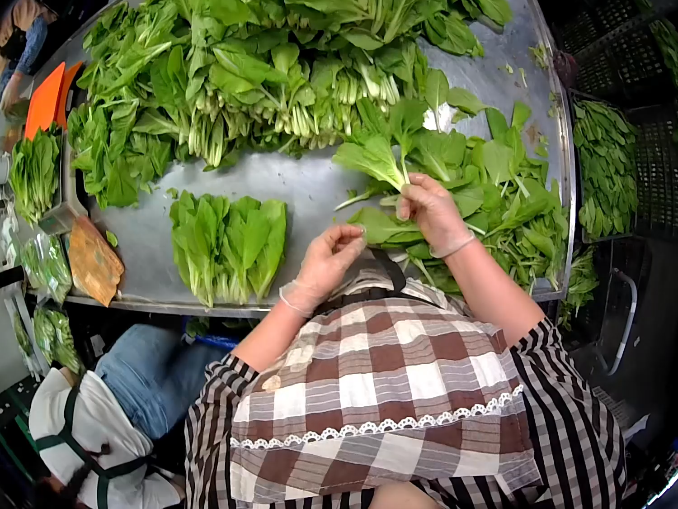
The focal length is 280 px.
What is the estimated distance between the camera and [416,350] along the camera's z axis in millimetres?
227

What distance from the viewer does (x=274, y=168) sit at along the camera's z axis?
1.701 ft

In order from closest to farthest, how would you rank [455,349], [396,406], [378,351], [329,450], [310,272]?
[329,450]
[396,406]
[455,349]
[378,351]
[310,272]

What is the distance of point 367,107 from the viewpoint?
40.5 cm

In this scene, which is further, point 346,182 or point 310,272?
point 346,182

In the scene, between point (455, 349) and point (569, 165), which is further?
point (569, 165)

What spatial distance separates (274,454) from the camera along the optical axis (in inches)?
6.73

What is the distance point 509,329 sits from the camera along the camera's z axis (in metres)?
0.327

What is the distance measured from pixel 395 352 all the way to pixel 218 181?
1.600 ft

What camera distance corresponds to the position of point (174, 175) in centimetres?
53.1

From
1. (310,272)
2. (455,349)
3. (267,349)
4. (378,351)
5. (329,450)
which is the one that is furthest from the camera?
(310,272)

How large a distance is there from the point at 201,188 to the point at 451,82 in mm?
567

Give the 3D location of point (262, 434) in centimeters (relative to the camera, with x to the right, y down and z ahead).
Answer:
(-6.4, 14.7, 18.7)

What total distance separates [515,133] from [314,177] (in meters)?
0.416

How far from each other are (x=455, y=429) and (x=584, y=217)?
2.452 feet

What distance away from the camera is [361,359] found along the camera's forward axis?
23.4 centimetres

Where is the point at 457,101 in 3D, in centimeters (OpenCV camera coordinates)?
(22.9, -30.1, 44.8)

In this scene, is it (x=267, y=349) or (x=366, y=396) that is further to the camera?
(x=267, y=349)

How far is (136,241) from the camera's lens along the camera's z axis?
565mm

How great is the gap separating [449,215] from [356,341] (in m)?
0.229

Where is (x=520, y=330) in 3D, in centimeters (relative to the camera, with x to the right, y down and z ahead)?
(25.1, 10.4, 31.3)

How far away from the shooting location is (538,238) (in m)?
0.440

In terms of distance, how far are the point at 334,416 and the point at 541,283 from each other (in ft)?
1.837
